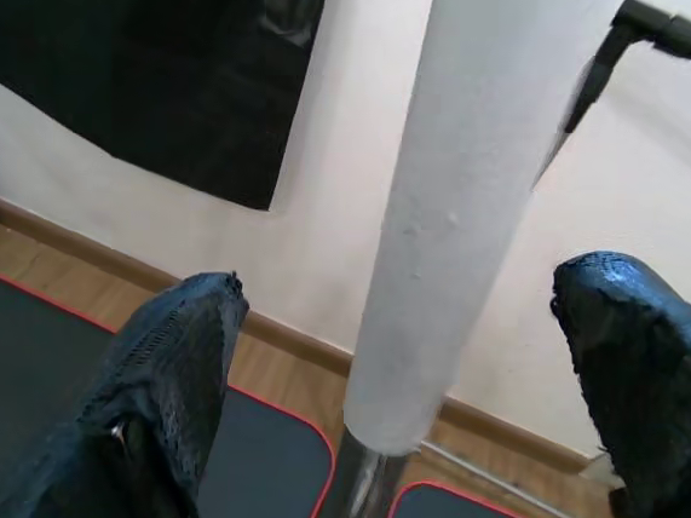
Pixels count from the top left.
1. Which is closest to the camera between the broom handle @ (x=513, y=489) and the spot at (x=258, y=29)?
spot at (x=258, y=29)
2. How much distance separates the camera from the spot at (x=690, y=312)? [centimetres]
7.2
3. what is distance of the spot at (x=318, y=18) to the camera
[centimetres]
49.9
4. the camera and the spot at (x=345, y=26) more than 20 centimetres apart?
Yes
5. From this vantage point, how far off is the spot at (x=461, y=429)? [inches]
38.3
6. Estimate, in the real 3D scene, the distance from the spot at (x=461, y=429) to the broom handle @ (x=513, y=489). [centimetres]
13.5
